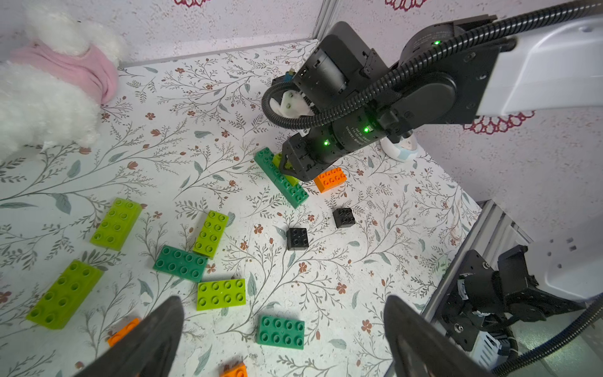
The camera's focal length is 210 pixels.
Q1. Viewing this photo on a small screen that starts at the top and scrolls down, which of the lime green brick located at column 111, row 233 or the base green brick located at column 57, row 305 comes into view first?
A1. the lime green brick

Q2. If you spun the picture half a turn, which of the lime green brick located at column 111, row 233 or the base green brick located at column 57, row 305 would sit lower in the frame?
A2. the lime green brick

